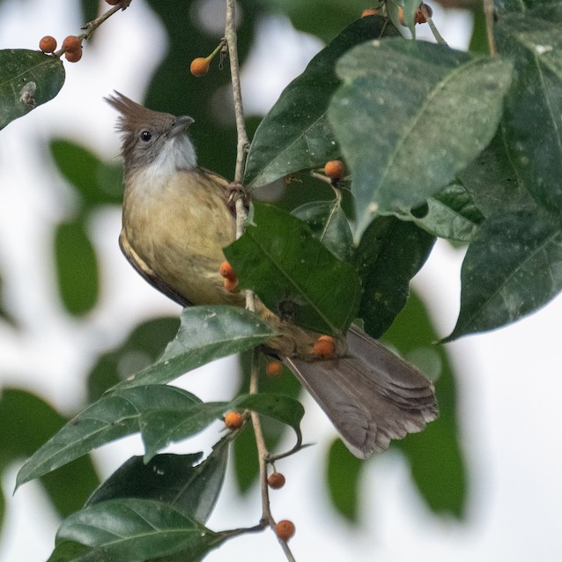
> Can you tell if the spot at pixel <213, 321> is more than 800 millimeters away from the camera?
no
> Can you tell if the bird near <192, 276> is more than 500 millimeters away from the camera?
yes
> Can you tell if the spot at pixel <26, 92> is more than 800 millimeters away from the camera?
no
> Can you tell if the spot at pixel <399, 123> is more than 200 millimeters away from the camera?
yes
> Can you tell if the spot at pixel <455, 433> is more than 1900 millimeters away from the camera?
no
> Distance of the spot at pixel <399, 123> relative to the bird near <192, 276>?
about 14.5 inches
